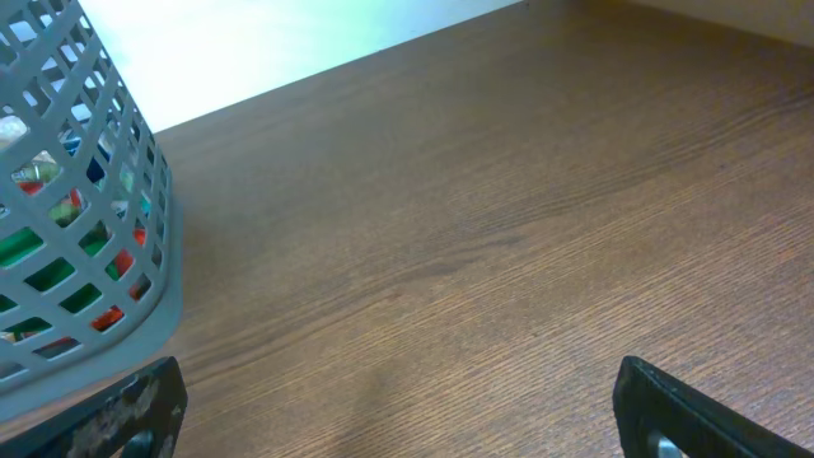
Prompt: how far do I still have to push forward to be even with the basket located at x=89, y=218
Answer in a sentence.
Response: Along where the gripper points, the separation between its tips and the basket located at x=89, y=218 is 13.2 cm.

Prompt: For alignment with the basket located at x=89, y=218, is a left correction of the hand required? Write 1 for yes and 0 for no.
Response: 1

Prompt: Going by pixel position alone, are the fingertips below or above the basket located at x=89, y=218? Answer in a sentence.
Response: In the frame, the fingertips are below the basket located at x=89, y=218.

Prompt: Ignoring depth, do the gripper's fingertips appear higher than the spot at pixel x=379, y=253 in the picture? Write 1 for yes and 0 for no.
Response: 0.

